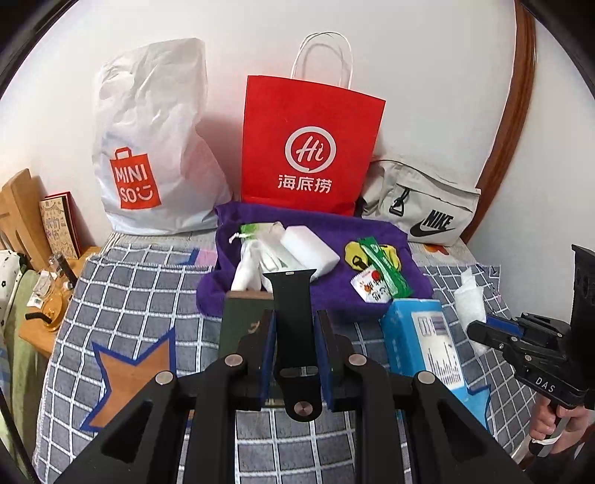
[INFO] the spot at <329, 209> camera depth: 43 cm
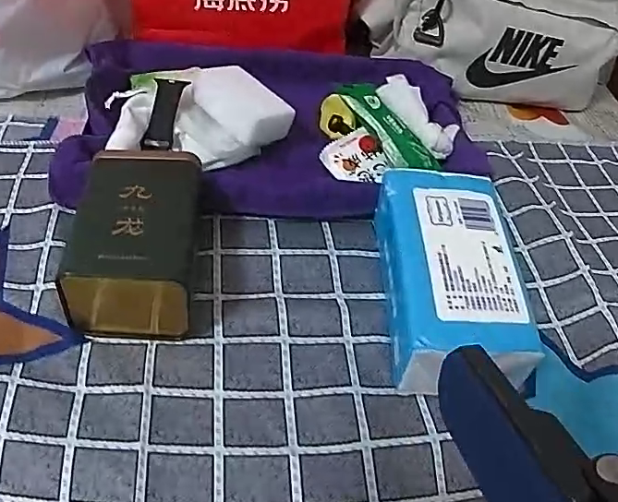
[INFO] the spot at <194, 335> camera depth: 36 cm
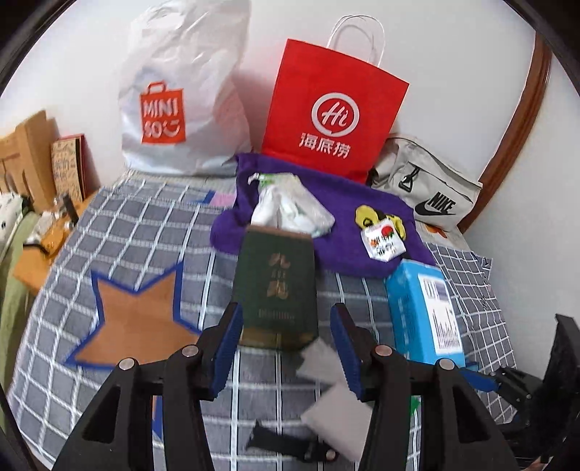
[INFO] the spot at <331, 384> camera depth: 20 cm
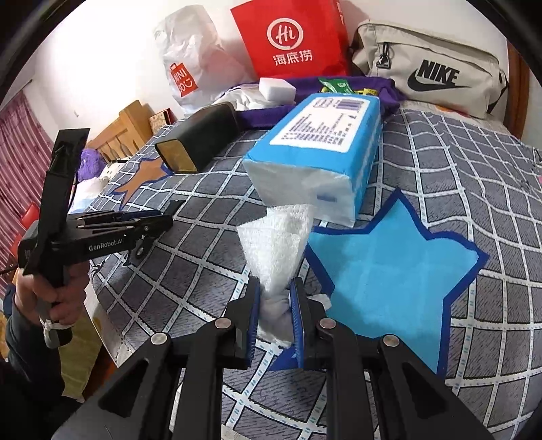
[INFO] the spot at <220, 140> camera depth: 29 cm
